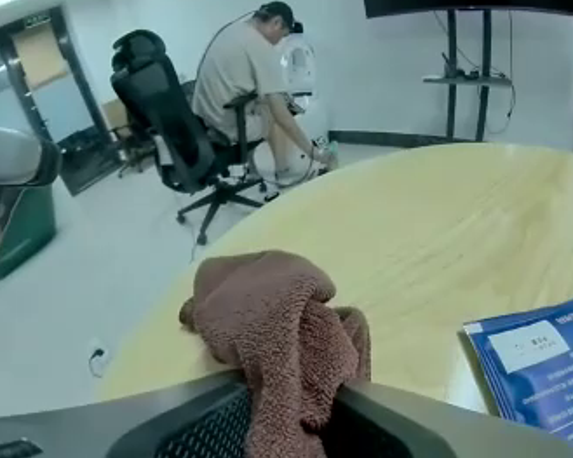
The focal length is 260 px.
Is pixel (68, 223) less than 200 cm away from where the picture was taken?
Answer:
nope
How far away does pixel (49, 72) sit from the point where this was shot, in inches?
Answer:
161.2 in
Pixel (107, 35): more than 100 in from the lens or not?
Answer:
yep
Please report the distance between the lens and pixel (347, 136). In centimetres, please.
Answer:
376.5 cm
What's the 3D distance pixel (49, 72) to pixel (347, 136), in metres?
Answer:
6.494 m
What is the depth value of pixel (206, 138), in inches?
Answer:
70.1 in
